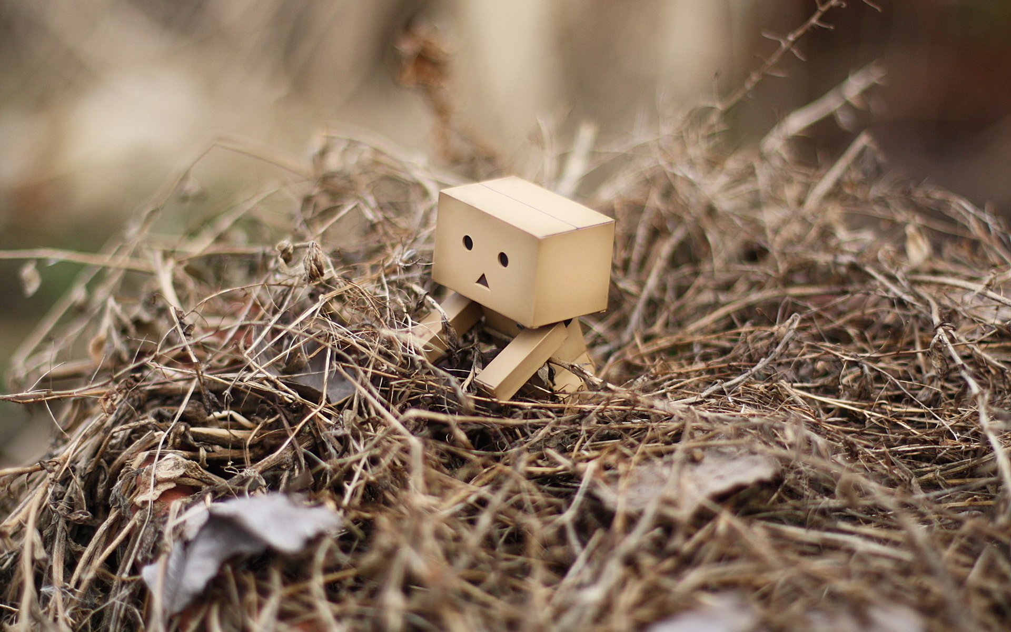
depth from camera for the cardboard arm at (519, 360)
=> Around 24 centimeters
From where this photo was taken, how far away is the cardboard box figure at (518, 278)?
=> Around 24 centimeters
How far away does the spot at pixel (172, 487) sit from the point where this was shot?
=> Around 23 centimeters
